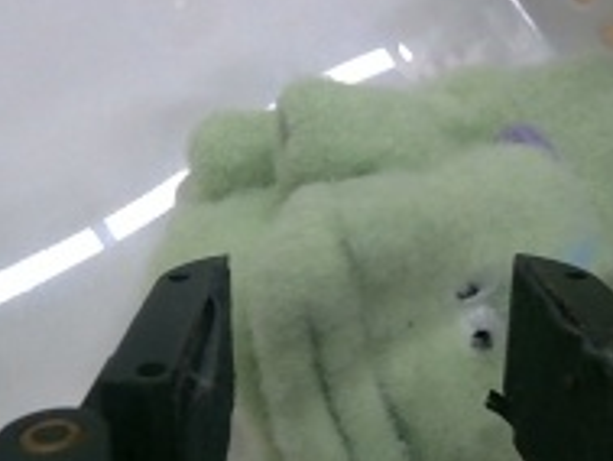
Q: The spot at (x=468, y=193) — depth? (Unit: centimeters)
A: 13.3
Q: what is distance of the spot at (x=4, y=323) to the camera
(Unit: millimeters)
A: 157
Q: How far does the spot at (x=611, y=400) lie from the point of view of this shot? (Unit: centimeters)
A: 6.7
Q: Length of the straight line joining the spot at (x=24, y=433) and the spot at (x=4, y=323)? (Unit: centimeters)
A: 10.1
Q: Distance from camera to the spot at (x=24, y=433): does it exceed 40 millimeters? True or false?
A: true
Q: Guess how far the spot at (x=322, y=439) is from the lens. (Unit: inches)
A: 5.1
